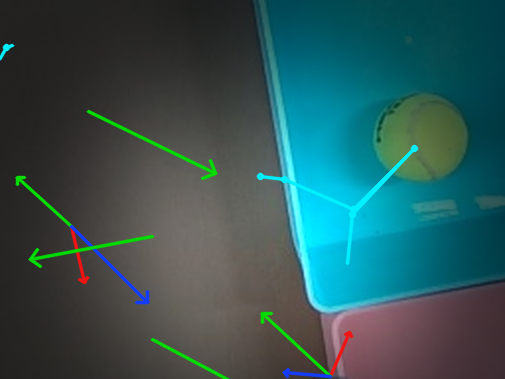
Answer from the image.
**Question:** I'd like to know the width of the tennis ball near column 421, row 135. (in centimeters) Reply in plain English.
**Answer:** The tennis ball near column 421, row 135 is roughly 6 cm across.

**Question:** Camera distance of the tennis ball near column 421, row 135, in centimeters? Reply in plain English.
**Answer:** The tennis ball near column 421, row 135 sits 54 cm from the camera.

